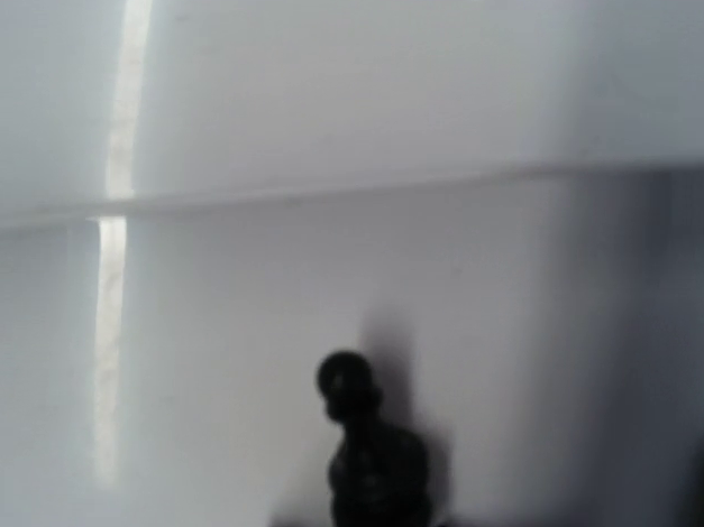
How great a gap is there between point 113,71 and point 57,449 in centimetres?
6.7

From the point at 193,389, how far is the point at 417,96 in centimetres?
6.0

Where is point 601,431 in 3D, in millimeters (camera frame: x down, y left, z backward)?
(29, -43, -93)

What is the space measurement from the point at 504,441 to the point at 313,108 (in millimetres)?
63

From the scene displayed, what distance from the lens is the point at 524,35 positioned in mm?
84

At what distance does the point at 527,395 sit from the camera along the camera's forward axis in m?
0.09

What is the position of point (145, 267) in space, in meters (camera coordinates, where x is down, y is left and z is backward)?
(0.001, 0.034, -0.090)

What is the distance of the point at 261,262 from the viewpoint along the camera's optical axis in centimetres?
9.0

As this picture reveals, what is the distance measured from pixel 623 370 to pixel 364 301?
46 mm

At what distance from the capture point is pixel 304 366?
0.303 ft

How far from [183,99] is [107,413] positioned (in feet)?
0.18

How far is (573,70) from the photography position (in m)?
0.08

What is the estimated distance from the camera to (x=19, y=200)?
8.8 cm

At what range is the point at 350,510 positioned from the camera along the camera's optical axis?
0.09 m

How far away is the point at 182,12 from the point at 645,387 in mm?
99

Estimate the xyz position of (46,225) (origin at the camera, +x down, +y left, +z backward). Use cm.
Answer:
(-0.6, 5.1, -8.9)

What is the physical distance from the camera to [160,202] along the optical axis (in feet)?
0.29

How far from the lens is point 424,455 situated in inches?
3.54
